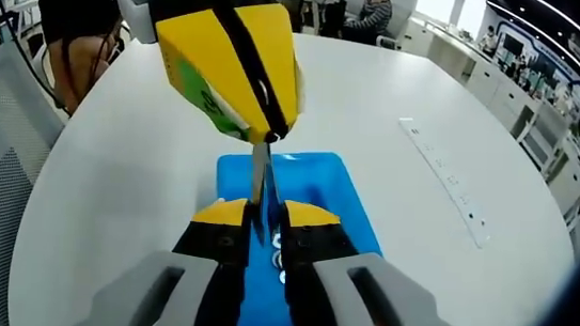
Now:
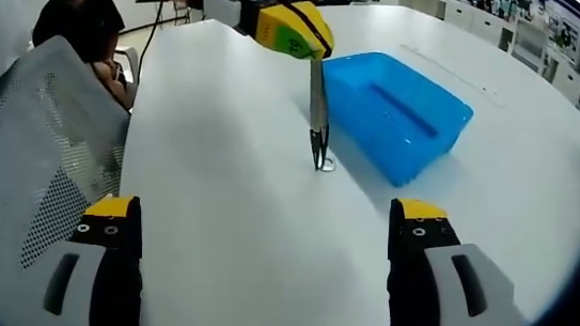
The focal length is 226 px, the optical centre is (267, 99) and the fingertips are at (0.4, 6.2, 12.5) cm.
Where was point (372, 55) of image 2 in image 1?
[323, 155]
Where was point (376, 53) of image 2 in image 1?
[330, 154]
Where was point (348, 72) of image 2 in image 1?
[288, 172]
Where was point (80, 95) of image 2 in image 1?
[21, 106]
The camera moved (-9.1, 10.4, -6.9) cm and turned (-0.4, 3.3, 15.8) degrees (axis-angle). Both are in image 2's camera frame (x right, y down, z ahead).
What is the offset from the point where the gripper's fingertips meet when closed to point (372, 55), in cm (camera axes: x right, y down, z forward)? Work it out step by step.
Match in image 1: (323, 155)
Lens distortion: too large to triangulate
Estimated depth ≈ 29.0 cm
Right of the camera ≈ 14.8 cm
Down from the camera ≈ -6.3 cm
Offset = (right, down, depth) − fingertips = (14.8, -6.3, 29.0) − (0.4, 6.2, 12.5) = (14.4, -12.5, 16.5) cm
If I closed now, would that point be between the fingertips? no
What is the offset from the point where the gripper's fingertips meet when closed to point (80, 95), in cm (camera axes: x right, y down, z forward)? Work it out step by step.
Match in image 1: (21, 106)
Lens distortion: too large to triangulate
Estimated depth ≈ 21.2 cm
Right of the camera ≈ -23.4 cm
Down from the camera ≈ -0.5 cm
Offset = (right, down, depth) − fingertips = (-23.4, -0.5, 21.2) − (0.4, 6.2, 12.5) = (-23.8, -6.7, 8.7) cm
If I closed now, would that point be between the fingertips? no
